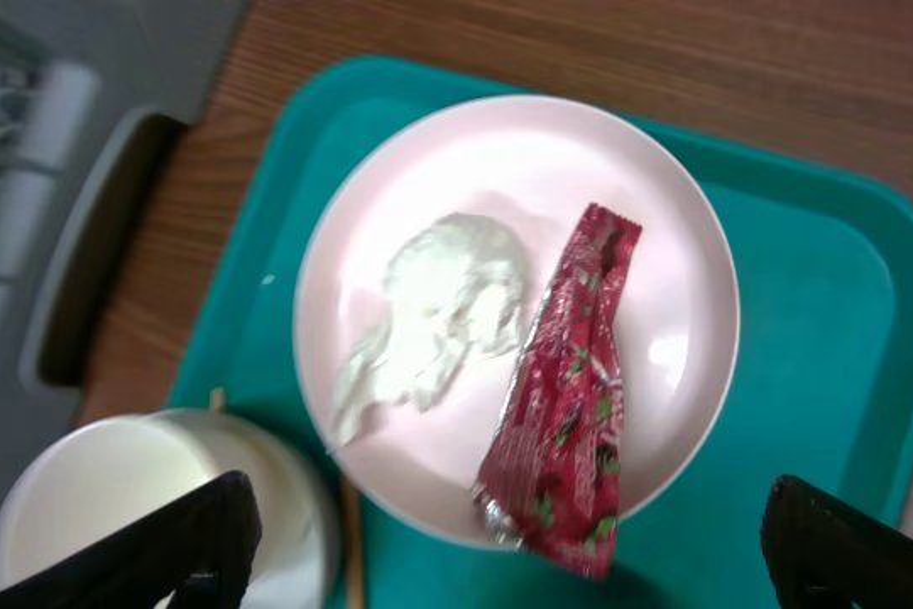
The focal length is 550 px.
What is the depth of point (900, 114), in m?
0.22
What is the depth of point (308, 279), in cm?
24.5
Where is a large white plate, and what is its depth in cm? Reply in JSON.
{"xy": [650, 220], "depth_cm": 22.3}
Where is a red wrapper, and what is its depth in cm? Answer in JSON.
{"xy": [562, 398], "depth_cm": 21.0}
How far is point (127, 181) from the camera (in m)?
0.28
